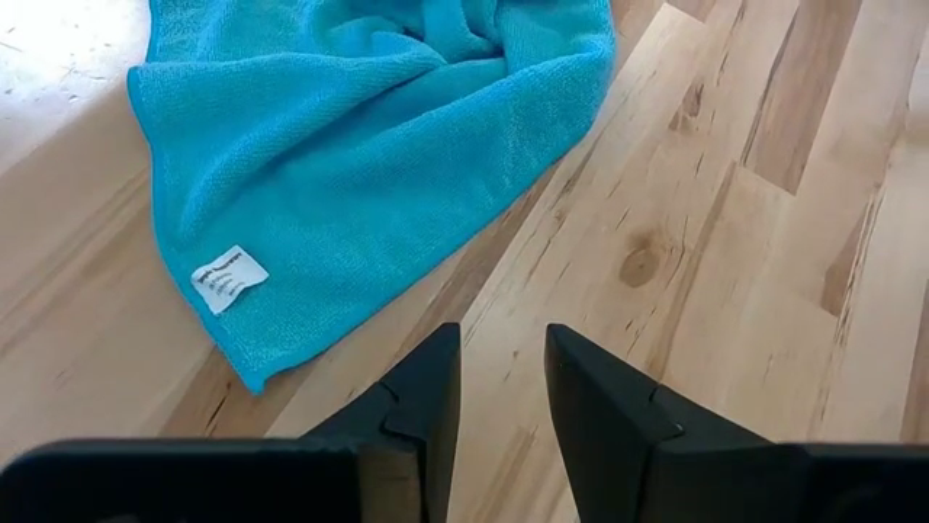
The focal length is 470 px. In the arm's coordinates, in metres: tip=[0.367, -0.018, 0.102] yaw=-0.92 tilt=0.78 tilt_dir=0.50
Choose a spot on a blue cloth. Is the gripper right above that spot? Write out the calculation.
Blue cloth: at (356, 121)
Where the gripper would land: (454, 409)
Offset right in the image ≈ -0.056 m
Offset up in the image ≈ 0.143 m
Image right, in the arm's axes = (cos(yaw), sin(yaw)) = (cos(-0.92), sin(-0.92)) = (0.606, -0.796)
Image up, in the arm's axes = (-sin(yaw), cos(yaw)) = (0.796, 0.606)
Move = offset right × image right + offset up × image up = -0.056 × (0.606, -0.796) + 0.143 × (0.796, 0.606) = (0.080, 0.131) m
New position = tip + move = (0.367, -0.018) + (0.080, 0.131) = (0.447, 0.113) m
Distance to move = √(0.080² + 0.131²) = 0.153 m
Lined up (within 0.02 m)? 0.153 ≥ 0.02, so no
